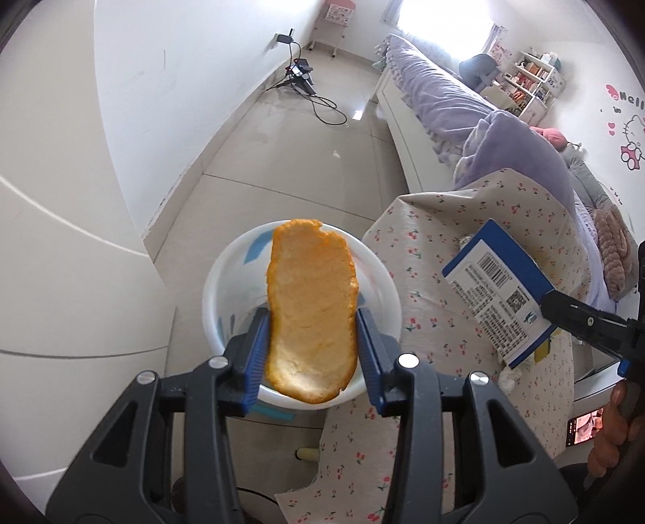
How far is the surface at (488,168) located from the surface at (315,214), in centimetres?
49.6
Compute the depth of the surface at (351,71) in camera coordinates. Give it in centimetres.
184.3
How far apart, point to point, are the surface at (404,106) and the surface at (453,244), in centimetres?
99.3
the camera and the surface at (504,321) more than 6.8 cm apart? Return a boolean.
True
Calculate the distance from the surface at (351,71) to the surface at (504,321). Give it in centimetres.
245.5
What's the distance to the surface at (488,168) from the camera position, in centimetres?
30.5
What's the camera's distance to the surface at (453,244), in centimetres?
31.8
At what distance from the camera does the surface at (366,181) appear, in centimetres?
89.0
